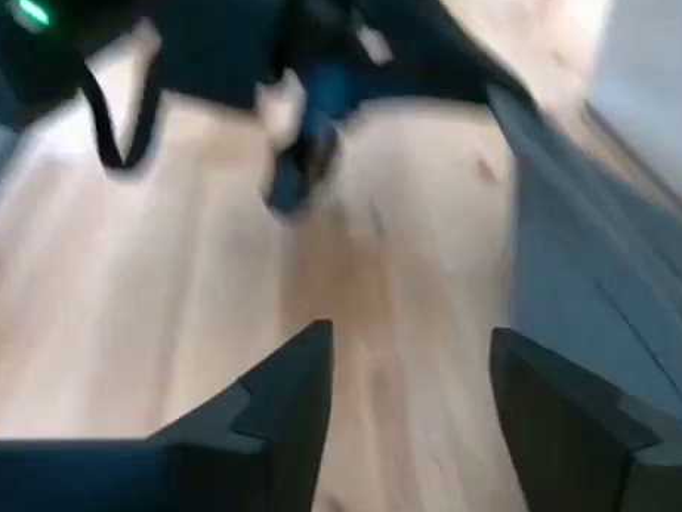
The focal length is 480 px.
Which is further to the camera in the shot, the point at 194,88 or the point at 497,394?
the point at 194,88

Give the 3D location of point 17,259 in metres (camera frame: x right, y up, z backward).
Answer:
(-0.189, -0.002, -0.290)

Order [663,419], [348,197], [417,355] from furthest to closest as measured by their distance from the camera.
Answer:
[348,197] > [417,355] > [663,419]

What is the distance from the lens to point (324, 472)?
18.7 cm

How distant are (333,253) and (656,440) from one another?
0.21 meters

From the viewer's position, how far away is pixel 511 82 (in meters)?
0.20

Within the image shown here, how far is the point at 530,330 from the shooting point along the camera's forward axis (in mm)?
215

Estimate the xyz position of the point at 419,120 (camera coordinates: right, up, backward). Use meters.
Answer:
(0.055, 0.093, -0.329)

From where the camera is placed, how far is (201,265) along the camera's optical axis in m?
0.27

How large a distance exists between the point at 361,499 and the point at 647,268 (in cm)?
17.2

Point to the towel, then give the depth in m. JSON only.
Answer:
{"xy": [635, 290], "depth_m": 0.218}

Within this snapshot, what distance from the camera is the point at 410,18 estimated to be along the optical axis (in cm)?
18.3

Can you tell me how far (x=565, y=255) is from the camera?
23.9 cm

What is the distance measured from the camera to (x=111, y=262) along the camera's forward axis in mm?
278

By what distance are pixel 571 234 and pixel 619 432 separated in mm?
207

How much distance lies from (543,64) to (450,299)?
0.766ft

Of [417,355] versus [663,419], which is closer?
[663,419]

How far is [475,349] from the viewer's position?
21.2 cm
